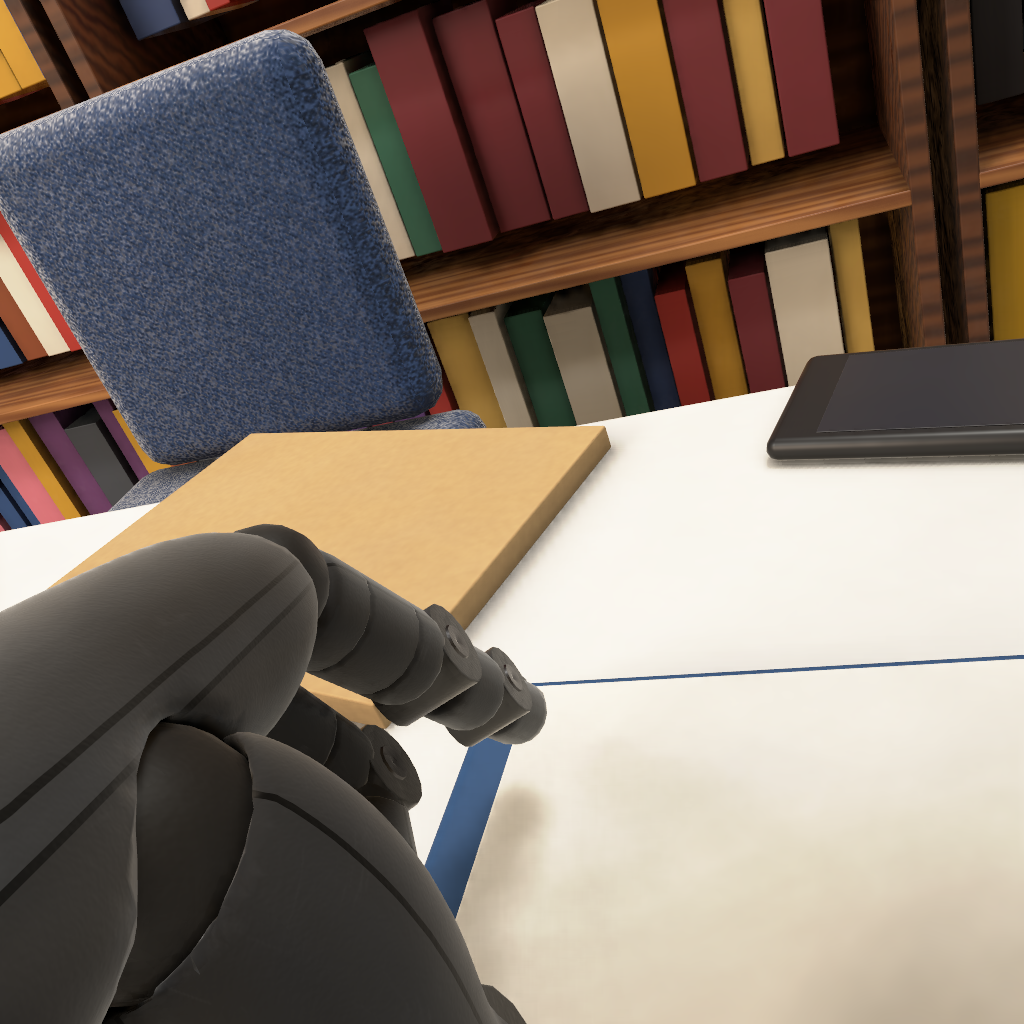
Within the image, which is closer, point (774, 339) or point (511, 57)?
point (511, 57)

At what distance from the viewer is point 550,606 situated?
33.4 cm

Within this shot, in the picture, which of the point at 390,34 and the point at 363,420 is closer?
the point at 363,420

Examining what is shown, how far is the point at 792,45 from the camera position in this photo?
1.281 m

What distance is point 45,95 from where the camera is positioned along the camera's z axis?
1886 millimetres

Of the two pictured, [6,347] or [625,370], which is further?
[6,347]

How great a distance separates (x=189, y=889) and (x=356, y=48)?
6.146ft

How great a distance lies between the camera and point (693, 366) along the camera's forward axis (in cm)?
156.8

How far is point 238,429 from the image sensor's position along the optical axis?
1203mm

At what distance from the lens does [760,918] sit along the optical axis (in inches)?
6.90

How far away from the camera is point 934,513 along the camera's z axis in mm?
310

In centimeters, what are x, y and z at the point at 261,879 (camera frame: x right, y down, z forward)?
(-2.2, 3.2, 7.9)

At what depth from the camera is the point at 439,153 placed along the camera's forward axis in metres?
1.454

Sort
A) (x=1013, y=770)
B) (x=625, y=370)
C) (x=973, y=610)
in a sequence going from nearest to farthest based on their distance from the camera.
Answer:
(x=1013, y=770) → (x=973, y=610) → (x=625, y=370)

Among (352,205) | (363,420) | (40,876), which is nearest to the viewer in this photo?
(40,876)

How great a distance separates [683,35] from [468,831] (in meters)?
1.340

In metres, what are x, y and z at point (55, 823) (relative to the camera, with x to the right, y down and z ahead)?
(-0.033, 0.023, 0.067)

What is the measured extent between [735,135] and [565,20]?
0.976 ft

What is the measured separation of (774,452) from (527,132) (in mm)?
1232

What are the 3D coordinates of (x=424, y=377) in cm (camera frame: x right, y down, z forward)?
(-10.7, -16.5, 111.9)

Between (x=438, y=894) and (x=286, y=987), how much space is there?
21 mm

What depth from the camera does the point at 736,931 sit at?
0.573ft

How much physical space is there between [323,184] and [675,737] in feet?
2.983
